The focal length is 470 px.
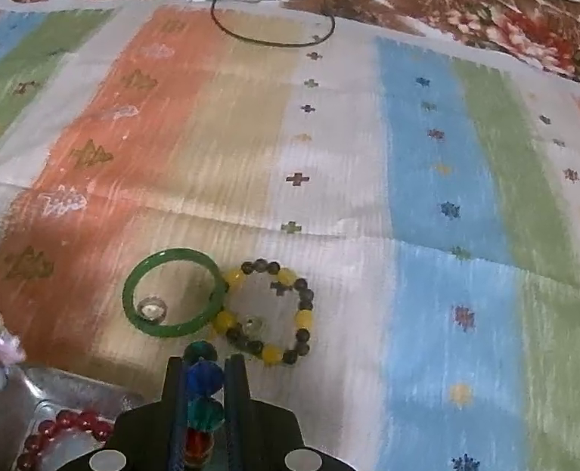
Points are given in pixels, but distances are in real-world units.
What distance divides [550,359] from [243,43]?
48.8 cm

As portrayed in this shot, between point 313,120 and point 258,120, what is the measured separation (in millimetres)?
56

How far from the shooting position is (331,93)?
0.503 metres

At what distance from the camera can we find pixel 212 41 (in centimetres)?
55.1

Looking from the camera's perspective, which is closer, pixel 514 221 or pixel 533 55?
pixel 514 221

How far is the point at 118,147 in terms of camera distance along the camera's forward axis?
406 mm

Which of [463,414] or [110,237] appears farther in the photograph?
[110,237]

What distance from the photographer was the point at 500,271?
365 millimetres

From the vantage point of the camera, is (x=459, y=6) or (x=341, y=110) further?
(x=459, y=6)

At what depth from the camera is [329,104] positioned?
1.597ft

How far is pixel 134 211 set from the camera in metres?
0.359

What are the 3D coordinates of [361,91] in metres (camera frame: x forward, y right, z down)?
(0.516, 0.086, -0.165)

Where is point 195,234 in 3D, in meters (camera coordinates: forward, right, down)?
(0.352, -0.072, -0.001)

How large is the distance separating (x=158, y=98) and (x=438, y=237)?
309mm

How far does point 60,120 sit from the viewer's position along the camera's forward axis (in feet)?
1.390

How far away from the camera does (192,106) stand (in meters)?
0.460

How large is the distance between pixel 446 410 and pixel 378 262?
12.3 centimetres

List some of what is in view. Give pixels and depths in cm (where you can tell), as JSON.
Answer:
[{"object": "striped cloth", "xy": [441, 237], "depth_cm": 37.9}, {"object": "metal tray", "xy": [79, 395], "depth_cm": 22.2}, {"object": "red bead bracelet", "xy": [59, 427]}, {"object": "dark-and-yellow bead bracelet", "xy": [271, 315]}, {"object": "multicoloured bead bracelet", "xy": [203, 399]}, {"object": "small round bead", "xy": [152, 307], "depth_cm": 30.7}]
